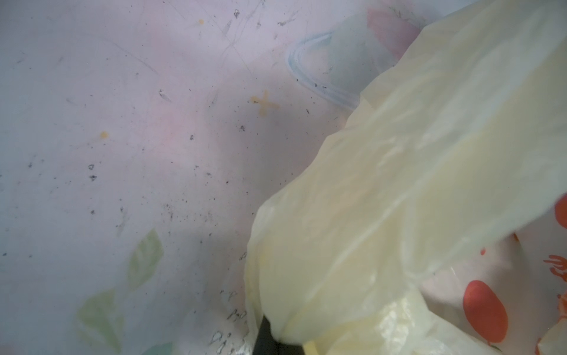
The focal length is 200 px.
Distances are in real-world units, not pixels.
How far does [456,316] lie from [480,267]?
0.059 meters

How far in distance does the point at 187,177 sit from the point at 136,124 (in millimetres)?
47

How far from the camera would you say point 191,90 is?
14.9 cm

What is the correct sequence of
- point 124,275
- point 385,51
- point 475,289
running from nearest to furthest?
point 124,275
point 475,289
point 385,51

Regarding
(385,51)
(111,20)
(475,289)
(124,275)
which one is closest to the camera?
(124,275)

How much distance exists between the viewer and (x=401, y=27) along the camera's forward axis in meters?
0.245

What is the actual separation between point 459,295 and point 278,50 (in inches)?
10.43

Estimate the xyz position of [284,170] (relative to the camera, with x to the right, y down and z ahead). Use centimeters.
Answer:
(0.5, -1.3, 15.7)

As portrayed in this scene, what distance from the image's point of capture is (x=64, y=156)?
118 mm

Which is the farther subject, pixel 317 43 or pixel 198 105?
pixel 317 43

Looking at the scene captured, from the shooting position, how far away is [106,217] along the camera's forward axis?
11.8 cm

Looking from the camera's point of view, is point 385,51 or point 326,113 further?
point 385,51

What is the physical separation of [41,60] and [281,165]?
16.6 cm

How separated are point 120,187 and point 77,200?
22 mm

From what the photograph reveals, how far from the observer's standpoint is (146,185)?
0.128 meters

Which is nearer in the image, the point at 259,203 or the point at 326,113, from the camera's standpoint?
the point at 259,203

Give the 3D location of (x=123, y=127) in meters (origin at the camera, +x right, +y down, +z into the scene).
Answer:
(-0.101, -0.038, 0.131)

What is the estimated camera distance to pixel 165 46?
15.1cm

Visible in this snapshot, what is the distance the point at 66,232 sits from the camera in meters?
0.111

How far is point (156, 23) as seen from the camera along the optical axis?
0.502 feet

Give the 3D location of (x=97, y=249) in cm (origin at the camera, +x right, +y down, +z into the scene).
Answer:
(-10.3, 3.2, 11.4)

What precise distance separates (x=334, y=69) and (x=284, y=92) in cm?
6.4

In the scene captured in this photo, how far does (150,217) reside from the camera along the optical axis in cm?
12.5
